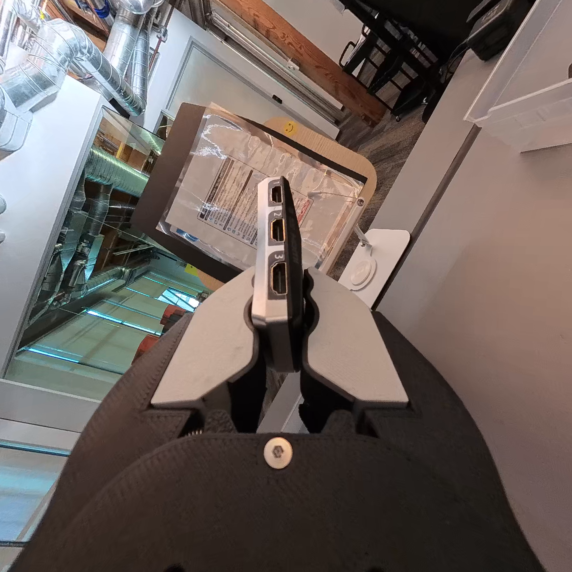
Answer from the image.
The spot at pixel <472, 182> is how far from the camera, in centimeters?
Approx. 39.7 centimeters.
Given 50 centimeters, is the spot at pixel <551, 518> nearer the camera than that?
Yes.
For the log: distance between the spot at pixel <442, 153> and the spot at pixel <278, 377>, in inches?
Approx. 89.0 inches.
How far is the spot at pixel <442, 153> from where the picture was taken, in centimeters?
Approx. 48.9 centimeters.
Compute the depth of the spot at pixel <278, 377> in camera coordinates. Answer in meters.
Approx. 2.378 meters.
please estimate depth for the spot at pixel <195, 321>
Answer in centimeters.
Approx. 8.9 centimeters.
